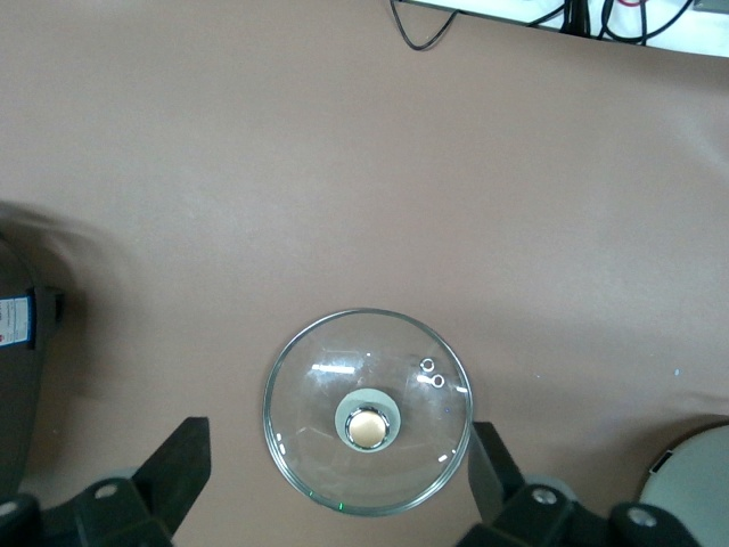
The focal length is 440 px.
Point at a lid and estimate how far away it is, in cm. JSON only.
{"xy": [368, 407], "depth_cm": 46.0}
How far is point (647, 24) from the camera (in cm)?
50.3
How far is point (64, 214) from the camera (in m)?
0.511
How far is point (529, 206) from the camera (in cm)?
50.9
